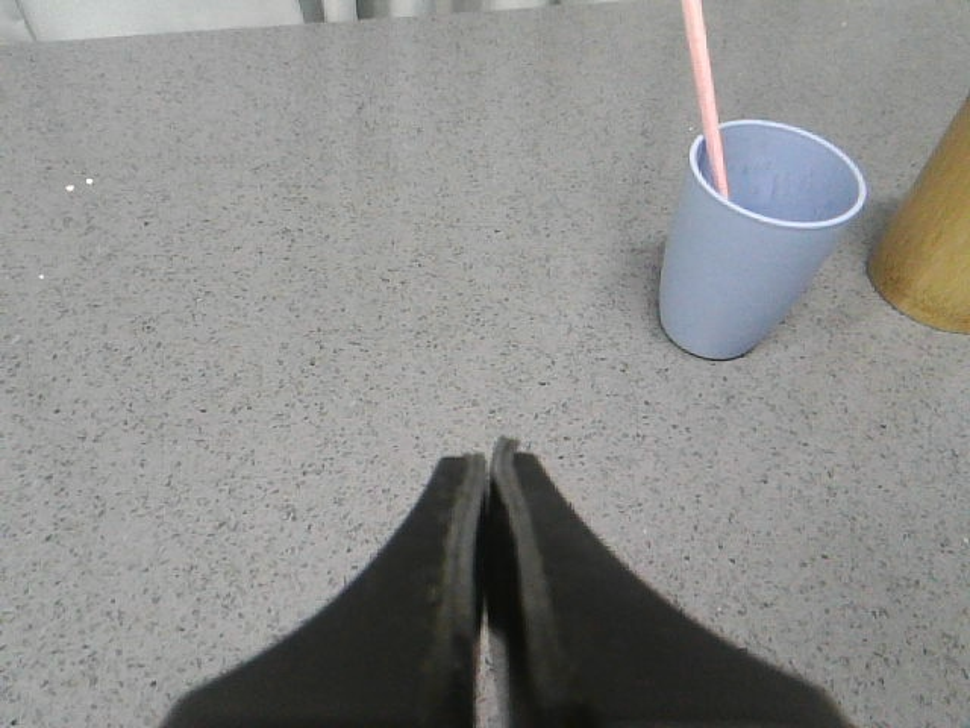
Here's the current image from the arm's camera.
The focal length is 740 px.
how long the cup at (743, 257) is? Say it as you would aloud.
twelve centimetres
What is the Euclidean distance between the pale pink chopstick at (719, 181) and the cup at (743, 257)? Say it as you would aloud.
five centimetres
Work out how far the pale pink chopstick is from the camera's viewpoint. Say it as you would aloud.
thirty-five centimetres
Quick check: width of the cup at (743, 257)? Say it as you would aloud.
seven centimetres
